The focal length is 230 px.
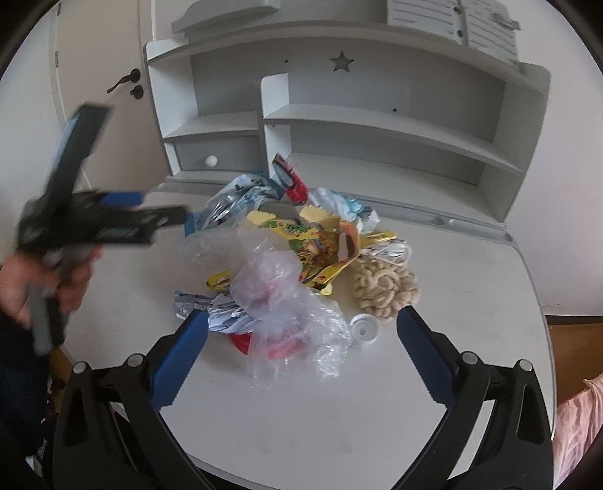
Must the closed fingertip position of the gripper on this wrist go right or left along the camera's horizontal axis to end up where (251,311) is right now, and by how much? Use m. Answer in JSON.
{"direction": "left", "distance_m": 0.039}

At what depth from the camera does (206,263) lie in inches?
11.33

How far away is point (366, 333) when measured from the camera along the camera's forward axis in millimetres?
214

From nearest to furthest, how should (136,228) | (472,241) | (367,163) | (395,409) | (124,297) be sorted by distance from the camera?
(136,228) → (395,409) → (124,297) → (472,241) → (367,163)

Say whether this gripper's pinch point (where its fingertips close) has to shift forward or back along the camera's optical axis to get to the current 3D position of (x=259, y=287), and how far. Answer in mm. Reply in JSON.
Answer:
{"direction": "forward", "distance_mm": 28}

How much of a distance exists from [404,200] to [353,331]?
26.9cm

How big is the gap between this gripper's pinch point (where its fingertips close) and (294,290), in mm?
33

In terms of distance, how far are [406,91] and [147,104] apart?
75.2 centimetres

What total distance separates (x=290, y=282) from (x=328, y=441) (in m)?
0.145

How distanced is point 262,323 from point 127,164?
976mm

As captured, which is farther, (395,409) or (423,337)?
(395,409)

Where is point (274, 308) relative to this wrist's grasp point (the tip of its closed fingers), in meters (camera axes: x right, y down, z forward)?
(-0.022, 0.006, 0.028)

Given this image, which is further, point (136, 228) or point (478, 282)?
point (478, 282)

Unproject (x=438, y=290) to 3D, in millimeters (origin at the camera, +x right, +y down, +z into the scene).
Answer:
(167, 54, 248)

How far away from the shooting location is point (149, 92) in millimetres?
319

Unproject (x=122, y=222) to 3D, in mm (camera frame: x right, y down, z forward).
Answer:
(-127, -17, 125)

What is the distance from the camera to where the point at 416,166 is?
46.3cm

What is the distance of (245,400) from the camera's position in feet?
0.566

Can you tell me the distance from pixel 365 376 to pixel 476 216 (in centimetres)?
36.9

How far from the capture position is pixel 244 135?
371 millimetres

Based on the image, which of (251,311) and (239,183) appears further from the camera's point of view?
(239,183)

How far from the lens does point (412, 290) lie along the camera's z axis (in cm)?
21.7

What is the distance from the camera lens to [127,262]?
0.944 feet

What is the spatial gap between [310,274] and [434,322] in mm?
151

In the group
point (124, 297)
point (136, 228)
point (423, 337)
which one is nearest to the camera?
point (423, 337)

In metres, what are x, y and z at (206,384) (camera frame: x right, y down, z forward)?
(-0.094, 0.133, 0.181)

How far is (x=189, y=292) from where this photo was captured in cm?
25.6
